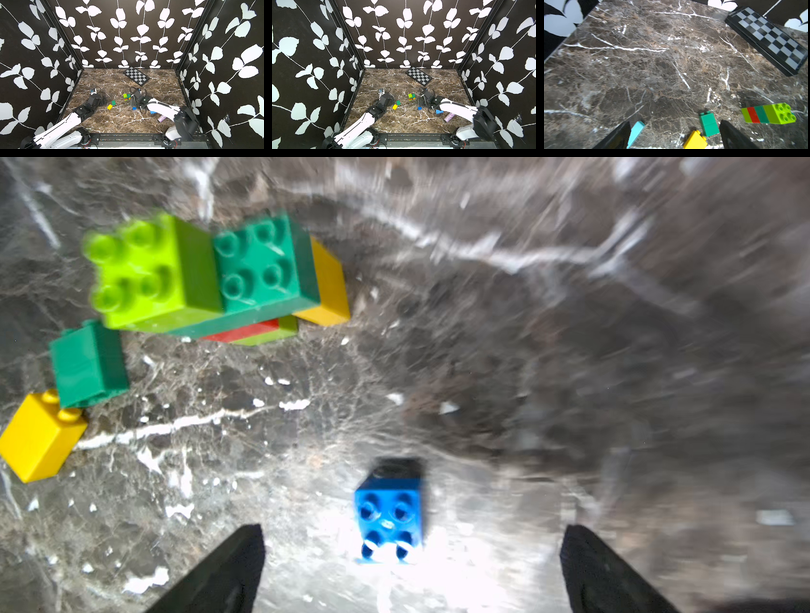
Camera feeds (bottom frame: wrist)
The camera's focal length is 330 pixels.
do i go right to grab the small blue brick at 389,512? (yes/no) No.
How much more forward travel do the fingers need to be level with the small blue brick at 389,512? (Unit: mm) 42mm.
